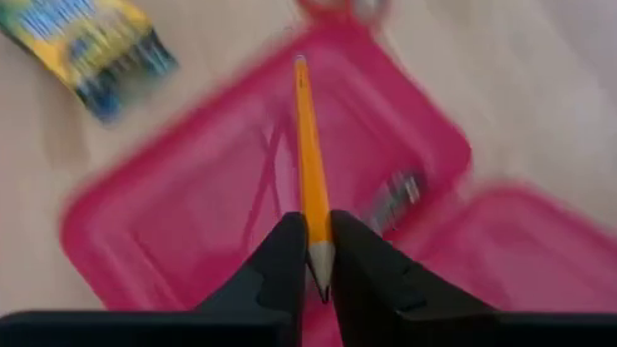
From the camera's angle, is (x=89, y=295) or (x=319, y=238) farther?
(x=89, y=295)

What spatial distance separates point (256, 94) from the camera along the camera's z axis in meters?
0.266

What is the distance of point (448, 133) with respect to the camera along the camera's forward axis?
26.2 cm

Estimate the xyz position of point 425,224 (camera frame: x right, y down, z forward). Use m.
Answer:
(0.068, 0.030, 0.247)

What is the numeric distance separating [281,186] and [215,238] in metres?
0.054

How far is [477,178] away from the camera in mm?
292

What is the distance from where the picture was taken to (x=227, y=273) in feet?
0.801

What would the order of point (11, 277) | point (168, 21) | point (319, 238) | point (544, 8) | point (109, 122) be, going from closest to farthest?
point (319, 238), point (11, 277), point (109, 122), point (168, 21), point (544, 8)

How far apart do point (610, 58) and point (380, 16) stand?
189 millimetres

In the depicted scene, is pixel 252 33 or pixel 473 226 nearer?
pixel 473 226

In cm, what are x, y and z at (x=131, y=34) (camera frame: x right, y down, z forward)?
(-11.9, -9.3, 25.9)

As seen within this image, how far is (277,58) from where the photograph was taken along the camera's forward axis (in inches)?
10.41

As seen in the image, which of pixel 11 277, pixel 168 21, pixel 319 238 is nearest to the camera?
pixel 319 238

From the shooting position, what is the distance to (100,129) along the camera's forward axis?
0.266 metres

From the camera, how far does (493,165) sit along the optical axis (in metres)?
0.297

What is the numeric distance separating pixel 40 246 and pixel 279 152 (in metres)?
0.160

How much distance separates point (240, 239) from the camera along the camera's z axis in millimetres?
252

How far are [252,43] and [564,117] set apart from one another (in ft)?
0.792

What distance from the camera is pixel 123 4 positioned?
0.269 meters

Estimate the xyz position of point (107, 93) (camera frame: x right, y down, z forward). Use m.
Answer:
(-0.140, -0.056, 0.270)

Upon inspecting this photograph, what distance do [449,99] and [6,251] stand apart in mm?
316

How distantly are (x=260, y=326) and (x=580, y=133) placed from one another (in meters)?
0.350

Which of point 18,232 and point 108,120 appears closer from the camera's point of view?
point 18,232
